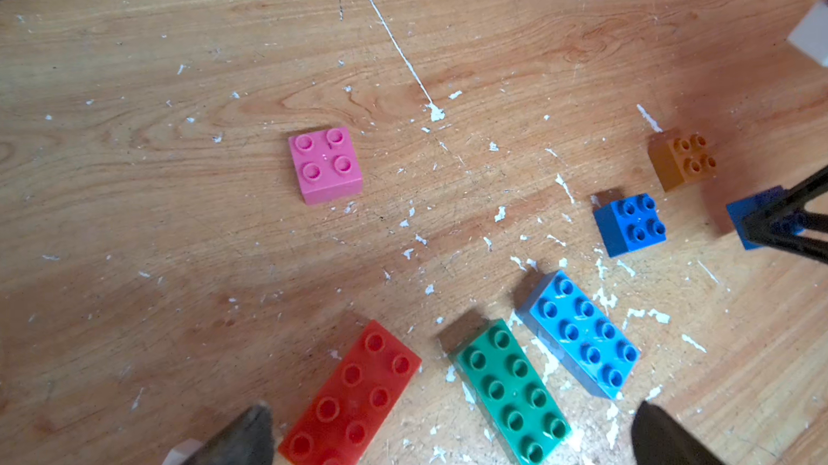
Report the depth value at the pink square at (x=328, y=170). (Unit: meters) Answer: 0.197 m
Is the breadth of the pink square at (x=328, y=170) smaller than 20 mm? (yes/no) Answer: no
